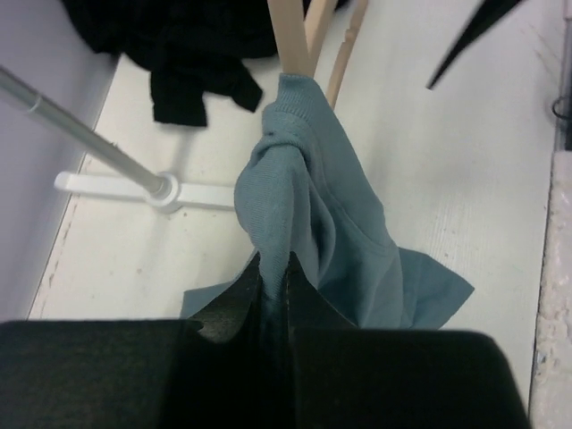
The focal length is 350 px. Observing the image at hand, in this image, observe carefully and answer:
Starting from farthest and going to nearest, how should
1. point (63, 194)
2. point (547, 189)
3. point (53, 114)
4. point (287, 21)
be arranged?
1. point (63, 194)
2. point (547, 189)
3. point (53, 114)
4. point (287, 21)

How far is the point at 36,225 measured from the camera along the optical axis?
0.559m

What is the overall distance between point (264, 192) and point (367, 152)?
41.5 centimetres

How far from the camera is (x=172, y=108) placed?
0.543m

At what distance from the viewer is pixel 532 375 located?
0.412m

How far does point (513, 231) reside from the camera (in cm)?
45.3

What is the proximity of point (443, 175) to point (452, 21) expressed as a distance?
251 millimetres

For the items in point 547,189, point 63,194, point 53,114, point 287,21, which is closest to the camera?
point 287,21

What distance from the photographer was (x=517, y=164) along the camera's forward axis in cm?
47.0

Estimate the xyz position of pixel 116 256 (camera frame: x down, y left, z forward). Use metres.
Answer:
(0.060, 0.271, 0.536)

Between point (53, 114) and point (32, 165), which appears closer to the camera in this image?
point (53, 114)

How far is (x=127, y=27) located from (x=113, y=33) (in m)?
0.026

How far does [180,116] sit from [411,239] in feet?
1.289

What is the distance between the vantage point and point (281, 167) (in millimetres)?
119

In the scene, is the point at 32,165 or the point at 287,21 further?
the point at 32,165

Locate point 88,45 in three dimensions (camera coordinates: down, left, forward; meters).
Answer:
(-0.294, 0.348, 0.589)

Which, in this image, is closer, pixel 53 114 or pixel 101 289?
pixel 53 114

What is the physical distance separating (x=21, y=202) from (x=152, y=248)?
0.718 ft

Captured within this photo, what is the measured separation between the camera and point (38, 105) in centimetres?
29.9

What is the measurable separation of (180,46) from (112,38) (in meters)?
0.174

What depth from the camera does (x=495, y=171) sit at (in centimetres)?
47.3

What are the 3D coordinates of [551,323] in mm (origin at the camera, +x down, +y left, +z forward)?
(129, -316, 419)

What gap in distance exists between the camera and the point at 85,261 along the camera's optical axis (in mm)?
542
